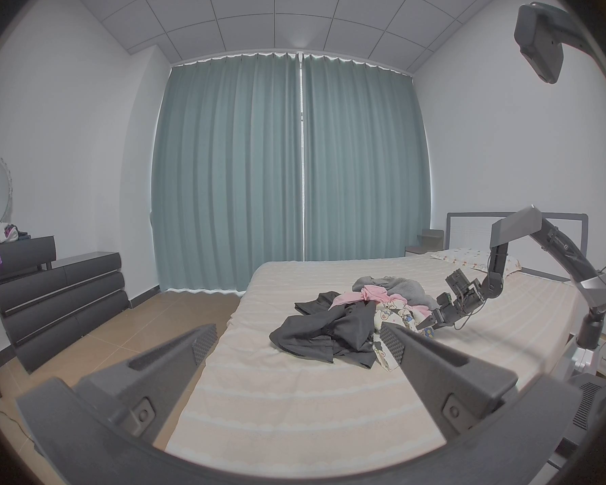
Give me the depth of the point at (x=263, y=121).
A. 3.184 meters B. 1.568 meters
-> B
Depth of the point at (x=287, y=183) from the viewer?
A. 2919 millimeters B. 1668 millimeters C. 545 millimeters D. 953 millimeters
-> B
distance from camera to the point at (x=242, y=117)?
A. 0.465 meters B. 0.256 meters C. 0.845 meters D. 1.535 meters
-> D
